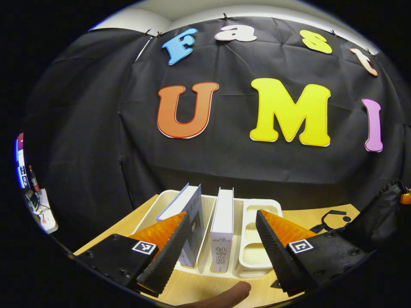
<question>Who's closer to the camera, the bookshelf located at (252, 239) or the spot at pixel (133, 216)?</question>
<answer>the bookshelf located at (252, 239)</answer>
<question>Give me the range from the camera to the spot at pixel (325, 150).</question>
<answer>39.6 cm</answer>
<question>From the camera, how far is the spot at pixel (179, 86)?</question>
<answer>57.4 cm</answer>
<question>The spot at pixel (203, 59) is how far from the camera?</question>
<answer>52.9 cm</answer>
<question>Determine whether the spot at pixel (116, 115) or the spot at pixel (280, 133) is closer to the camera.</question>
<answer>the spot at pixel (280, 133)</answer>
<question>Let me know the depth of the spot at pixel (223, 78).</question>
<answer>51.6 cm</answer>
<question>Not the pixel distance, the real one: how far is the bookshelf located at (252, 239) from the spot at pixel (116, 115)?</question>
<answer>89.8 cm</answer>
